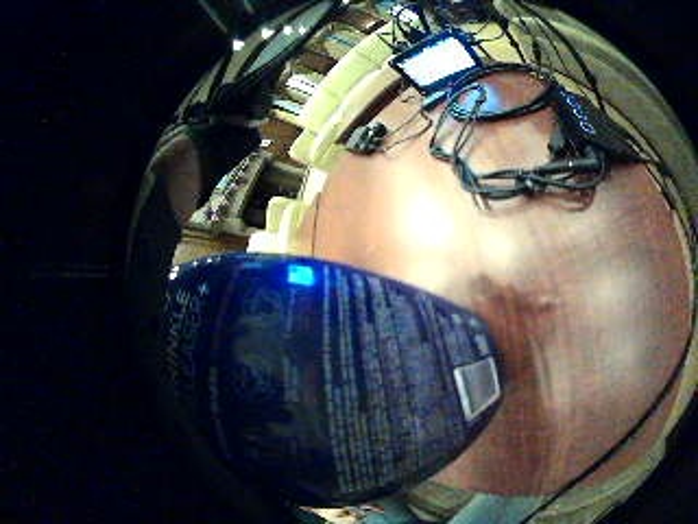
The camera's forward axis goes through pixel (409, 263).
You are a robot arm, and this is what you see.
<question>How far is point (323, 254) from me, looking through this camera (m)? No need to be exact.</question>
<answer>0.44 m</answer>
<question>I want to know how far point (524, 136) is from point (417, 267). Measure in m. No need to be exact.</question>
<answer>0.20 m</answer>
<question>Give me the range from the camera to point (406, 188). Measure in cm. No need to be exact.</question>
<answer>24 cm</answer>
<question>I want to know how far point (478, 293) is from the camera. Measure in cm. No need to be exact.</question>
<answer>16 cm</answer>
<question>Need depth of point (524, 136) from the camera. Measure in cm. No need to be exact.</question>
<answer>13 cm</answer>
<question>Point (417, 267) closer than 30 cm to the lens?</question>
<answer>Yep</answer>
